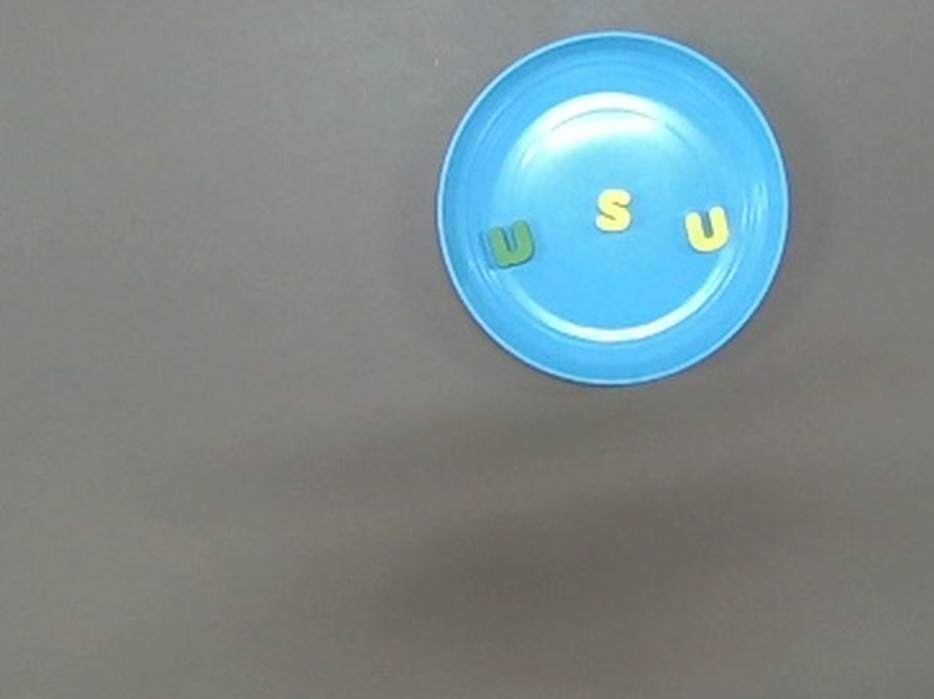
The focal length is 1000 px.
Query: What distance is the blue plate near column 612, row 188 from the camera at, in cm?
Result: 57.6 centimetres
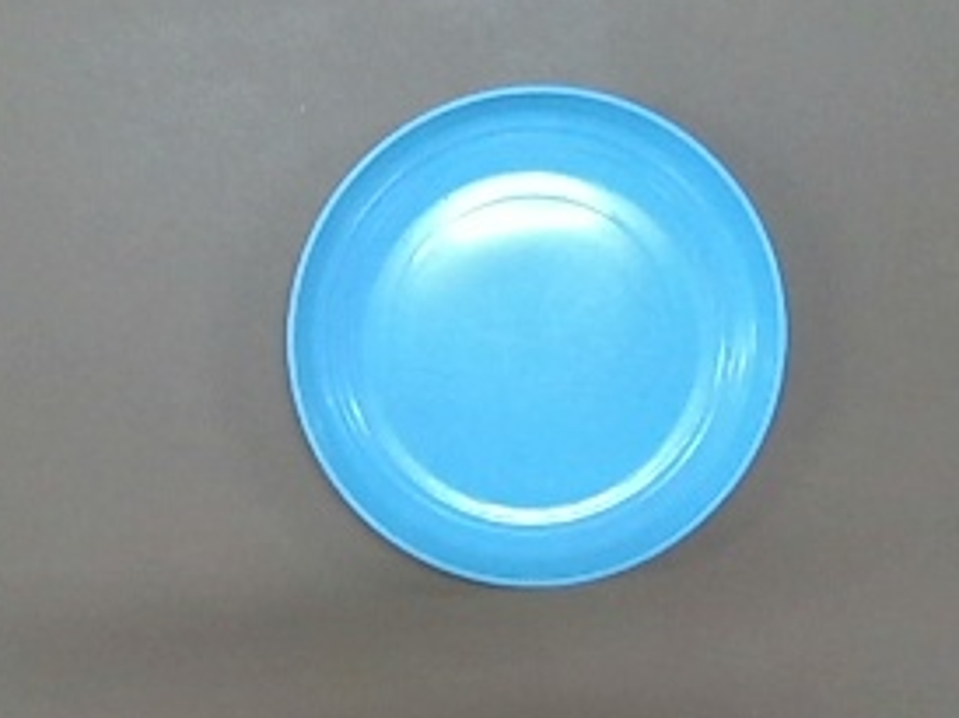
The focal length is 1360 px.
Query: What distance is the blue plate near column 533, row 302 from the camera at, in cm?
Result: 55.4 centimetres
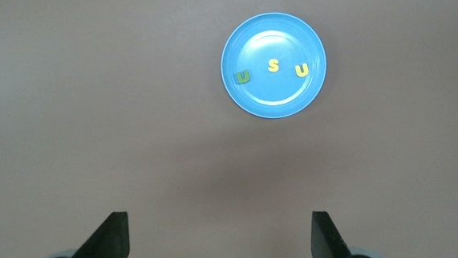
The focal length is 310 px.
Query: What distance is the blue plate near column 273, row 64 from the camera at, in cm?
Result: 60.2 centimetres
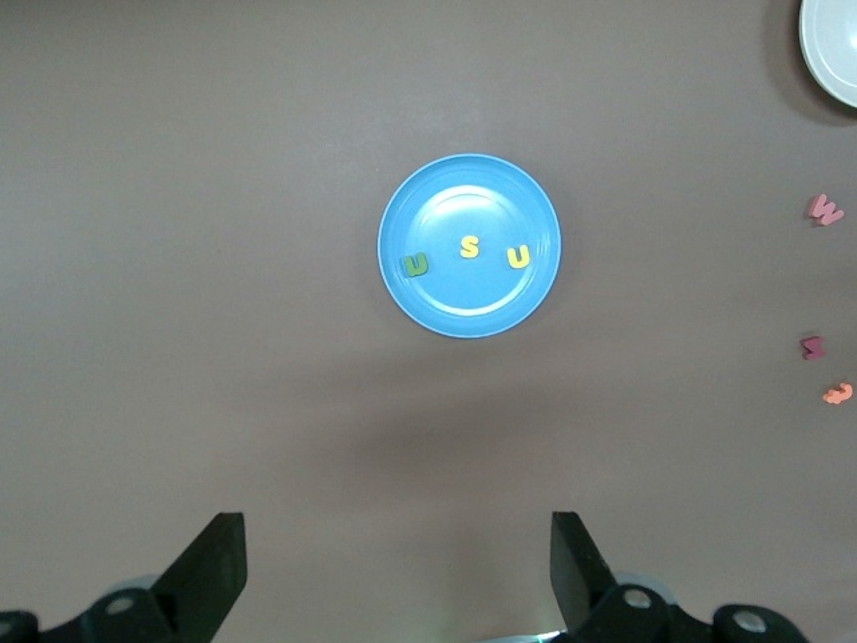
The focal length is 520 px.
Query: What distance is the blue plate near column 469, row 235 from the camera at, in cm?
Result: 57.7 centimetres
